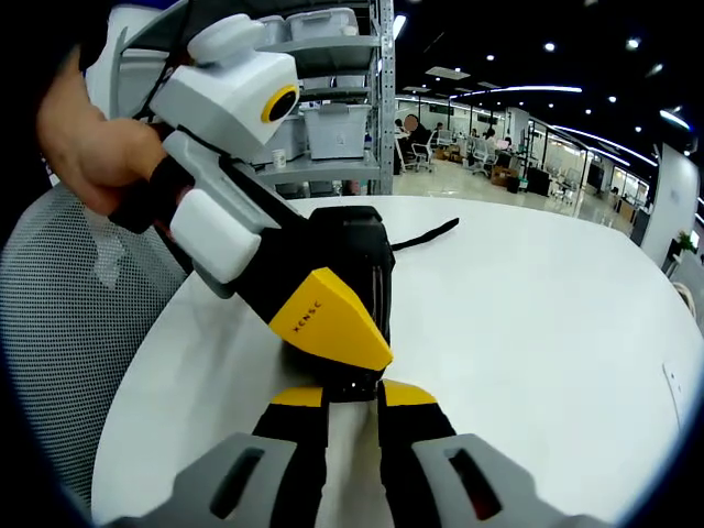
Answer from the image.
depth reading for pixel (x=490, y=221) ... 33.1 centimetres
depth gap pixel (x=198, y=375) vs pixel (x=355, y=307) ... 3.6 centimetres
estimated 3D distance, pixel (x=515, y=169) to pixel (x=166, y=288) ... 520.5 centimetres
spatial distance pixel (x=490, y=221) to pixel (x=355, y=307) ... 34.4 centimetres
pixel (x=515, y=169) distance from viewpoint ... 353.7 centimetres
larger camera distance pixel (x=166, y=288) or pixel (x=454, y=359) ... pixel (x=166, y=288)
